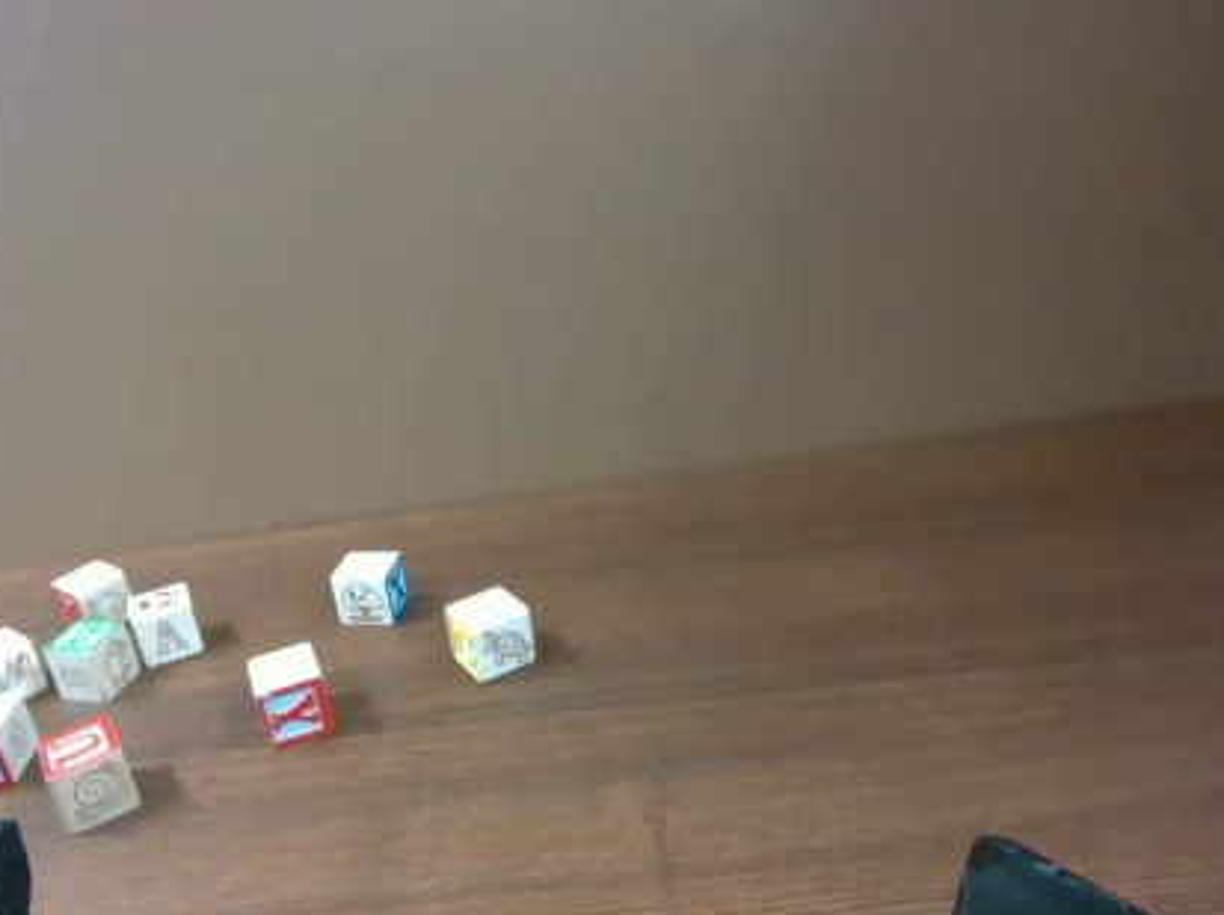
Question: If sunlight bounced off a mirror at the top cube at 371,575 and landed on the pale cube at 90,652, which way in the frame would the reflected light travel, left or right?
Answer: left

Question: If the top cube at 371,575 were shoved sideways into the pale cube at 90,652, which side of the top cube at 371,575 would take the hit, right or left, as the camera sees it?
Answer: left

